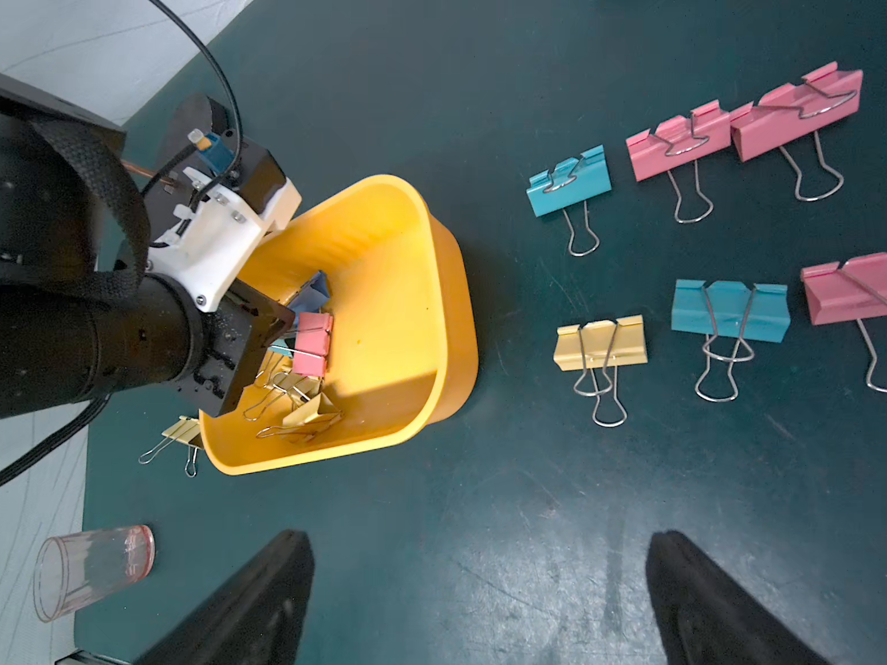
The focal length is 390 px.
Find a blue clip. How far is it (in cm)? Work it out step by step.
Location: (560, 187)
Opposite edges: (561, 162), (577, 202)
Apparent span = √((577 − 561)² + (202 − 162)²) = 43 px
True span ≈ 2.8 cm
Distance = focal length × true span ÷ apparent span = 390 × 2.8 ÷ 43 = 25.4 cm
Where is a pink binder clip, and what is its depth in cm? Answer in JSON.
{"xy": [671, 137], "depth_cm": 22.7}
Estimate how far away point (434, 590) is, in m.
0.271
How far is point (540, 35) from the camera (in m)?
0.291
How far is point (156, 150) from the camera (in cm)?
56.6
